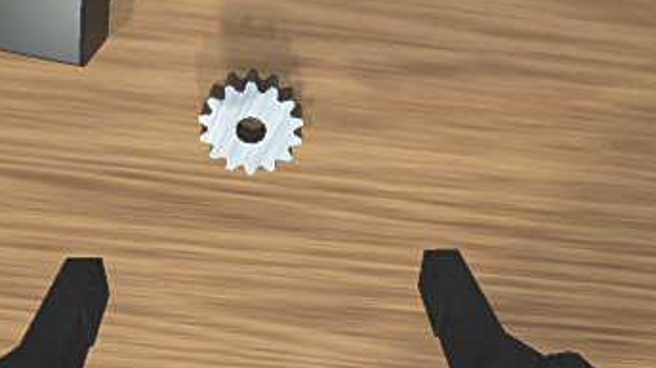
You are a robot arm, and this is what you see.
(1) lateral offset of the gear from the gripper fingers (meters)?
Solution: left 0.008 m
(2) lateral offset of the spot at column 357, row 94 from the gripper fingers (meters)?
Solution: right 0.039 m
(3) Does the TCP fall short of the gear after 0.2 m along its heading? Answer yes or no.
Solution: no
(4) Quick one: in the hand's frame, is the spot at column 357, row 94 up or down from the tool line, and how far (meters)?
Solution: up 0.010 m
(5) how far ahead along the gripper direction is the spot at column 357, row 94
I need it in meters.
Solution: 0.091 m
